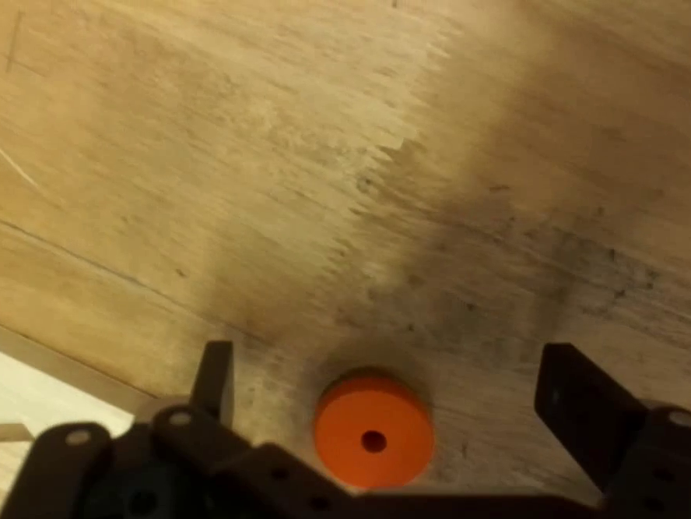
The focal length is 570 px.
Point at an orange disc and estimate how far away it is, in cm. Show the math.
Pixel: (373, 429)
Edges: (313, 435), (431, 426)
Apparent span = √((431 - 313)² + (435 - 426)²) = 118 px
Physical span ≈ 3.6 cm
Depth = focal length · physical span / apparent span = 570 · 3.6 / 118 = 17.4 cm
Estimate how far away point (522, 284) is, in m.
0.163
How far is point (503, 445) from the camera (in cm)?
17.8
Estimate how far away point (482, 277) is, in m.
0.164
